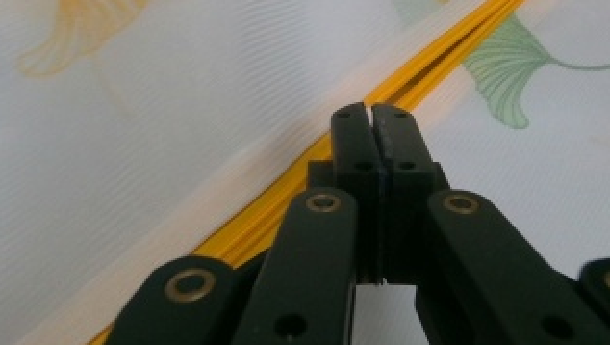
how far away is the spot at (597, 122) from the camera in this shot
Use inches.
about 6 in

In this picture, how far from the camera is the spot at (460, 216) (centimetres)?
about 7 cm

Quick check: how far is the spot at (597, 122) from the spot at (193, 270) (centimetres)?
about 16 cm

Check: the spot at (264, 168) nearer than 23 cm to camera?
yes

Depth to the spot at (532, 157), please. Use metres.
about 0.14 m

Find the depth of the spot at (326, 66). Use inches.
about 5 in

